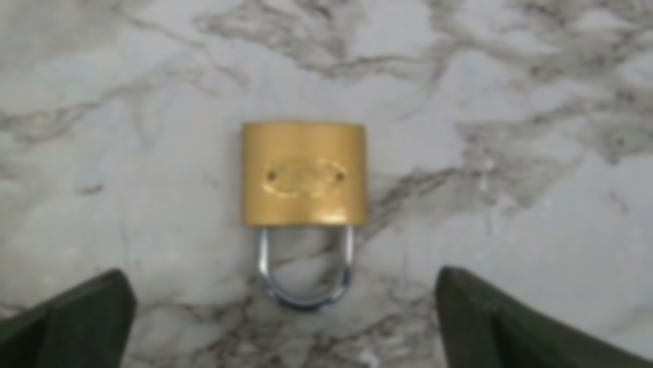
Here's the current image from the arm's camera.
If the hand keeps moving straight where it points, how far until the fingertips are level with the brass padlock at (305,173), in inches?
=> 2.3 inches.
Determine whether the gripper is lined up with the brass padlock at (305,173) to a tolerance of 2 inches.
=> Yes.
